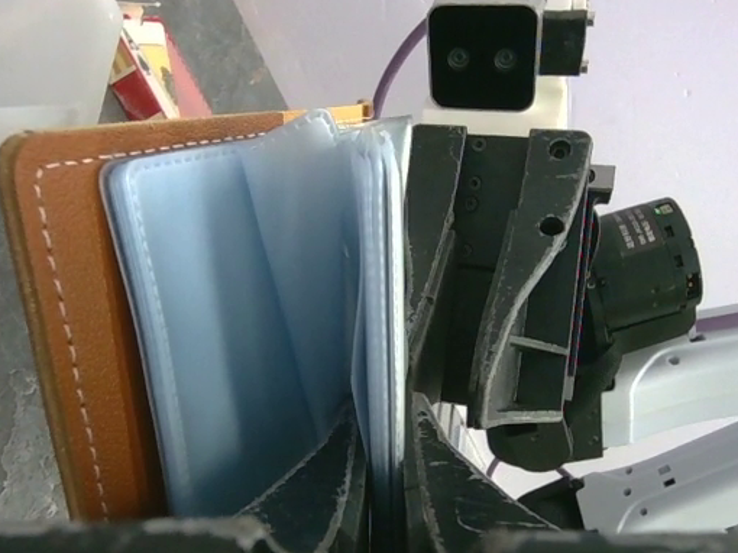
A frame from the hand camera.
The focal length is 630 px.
**Question:** If the robot was trying to centre the brown leather at pixel (47, 161), did its aim overshoot to the right? Format: JSON
**Answer:** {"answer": "yes"}

**Question:** If this photo were printed on thin paper and viewed from the printed side, on which side would the brown leather at pixel (47, 161) be: left or right? Format: JSON
**Answer:** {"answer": "left"}

